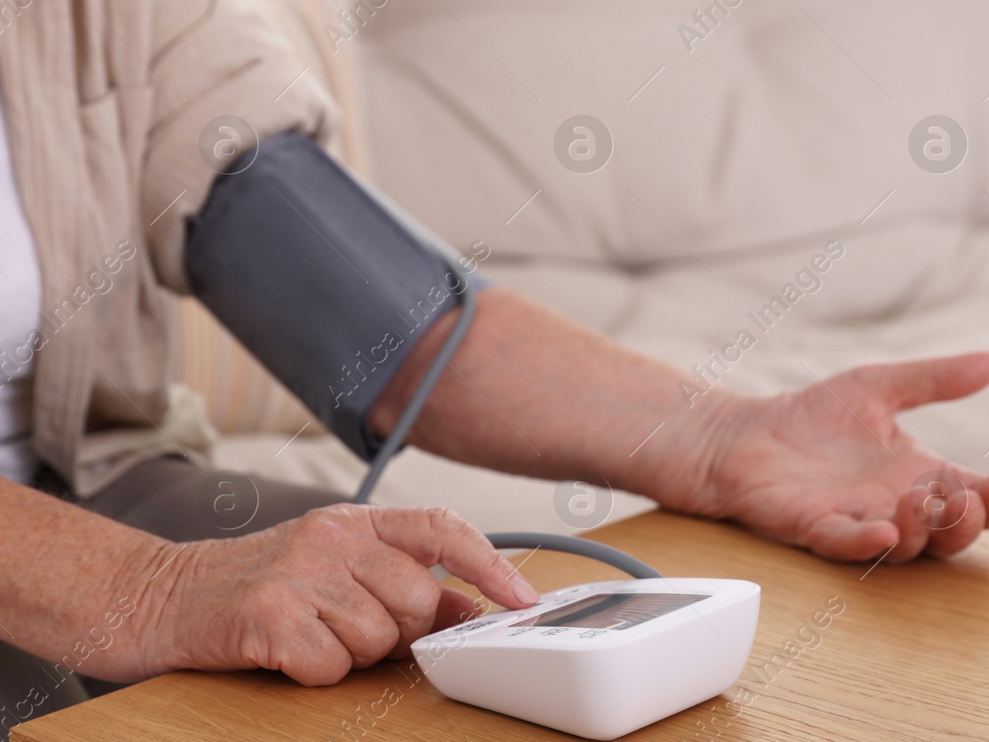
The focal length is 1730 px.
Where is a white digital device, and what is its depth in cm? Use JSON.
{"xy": [601, 653], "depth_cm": 60.3}
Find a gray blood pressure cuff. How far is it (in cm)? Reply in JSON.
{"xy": [318, 278], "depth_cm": 93.0}
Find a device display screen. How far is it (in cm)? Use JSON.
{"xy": [614, 611], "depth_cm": 65.4}
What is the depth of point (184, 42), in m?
1.024
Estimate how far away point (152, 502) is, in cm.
99.4
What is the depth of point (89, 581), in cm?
72.4
